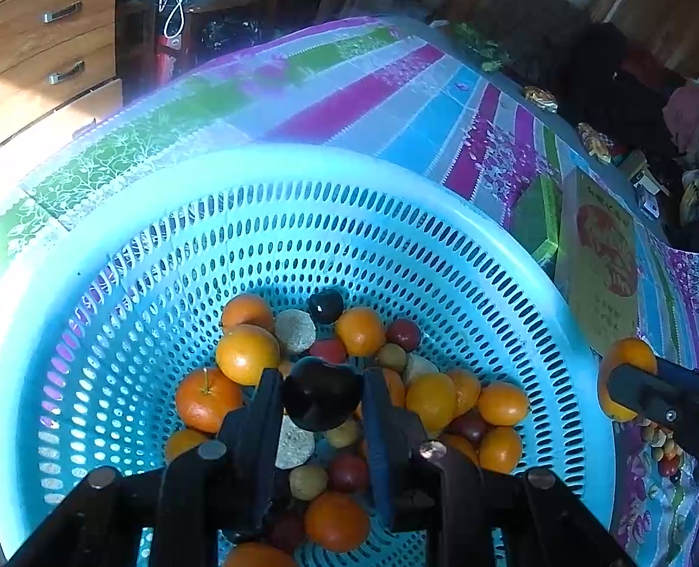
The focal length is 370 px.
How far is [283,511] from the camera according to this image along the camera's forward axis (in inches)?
7.17

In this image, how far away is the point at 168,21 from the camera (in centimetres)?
78.5

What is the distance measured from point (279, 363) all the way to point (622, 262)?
1.267 ft

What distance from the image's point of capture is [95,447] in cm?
13.7

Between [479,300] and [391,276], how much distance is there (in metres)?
0.07

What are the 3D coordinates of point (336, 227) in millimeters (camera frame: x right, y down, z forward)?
(-9, -40, 261)

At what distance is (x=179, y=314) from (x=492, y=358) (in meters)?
0.24

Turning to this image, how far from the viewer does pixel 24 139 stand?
0.59m

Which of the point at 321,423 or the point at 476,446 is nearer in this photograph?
the point at 321,423

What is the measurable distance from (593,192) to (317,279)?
361 mm

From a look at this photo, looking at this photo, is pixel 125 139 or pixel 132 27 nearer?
pixel 125 139

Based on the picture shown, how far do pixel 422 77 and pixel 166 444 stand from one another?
77.3 cm

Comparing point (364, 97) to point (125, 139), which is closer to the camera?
point (125, 139)

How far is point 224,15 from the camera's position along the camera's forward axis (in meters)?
0.92

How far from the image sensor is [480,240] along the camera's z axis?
25.7 centimetres

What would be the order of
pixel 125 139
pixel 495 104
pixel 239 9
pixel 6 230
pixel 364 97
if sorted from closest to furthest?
pixel 6 230
pixel 125 139
pixel 364 97
pixel 495 104
pixel 239 9

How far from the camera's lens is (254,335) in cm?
20.1

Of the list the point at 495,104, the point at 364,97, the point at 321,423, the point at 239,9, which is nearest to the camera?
the point at 321,423

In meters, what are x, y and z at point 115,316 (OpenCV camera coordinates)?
(-0.122, 0.017, 0.163)

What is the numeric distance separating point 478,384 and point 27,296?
285mm

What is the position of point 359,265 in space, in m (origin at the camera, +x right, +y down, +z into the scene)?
(0.008, -0.014, 0.286)

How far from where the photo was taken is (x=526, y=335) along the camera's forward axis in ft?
0.83

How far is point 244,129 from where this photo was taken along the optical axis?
38.1 cm
